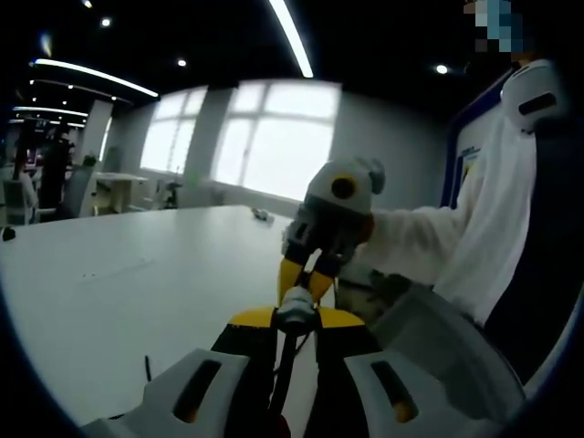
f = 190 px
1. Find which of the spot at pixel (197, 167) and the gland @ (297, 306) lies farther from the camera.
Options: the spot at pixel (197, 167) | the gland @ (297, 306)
the spot at pixel (197, 167)
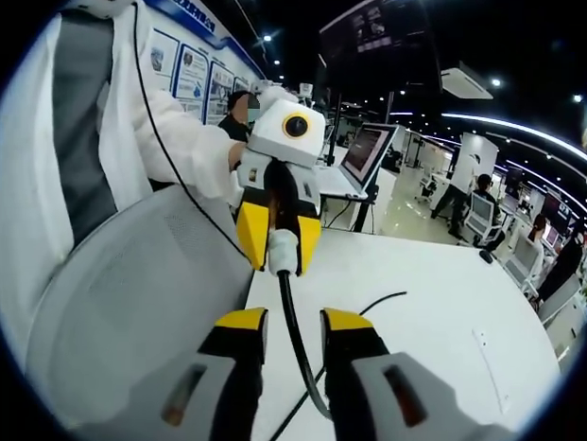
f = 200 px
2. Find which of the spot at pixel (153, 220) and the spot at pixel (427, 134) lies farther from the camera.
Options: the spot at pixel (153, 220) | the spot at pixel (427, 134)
the spot at pixel (427, 134)
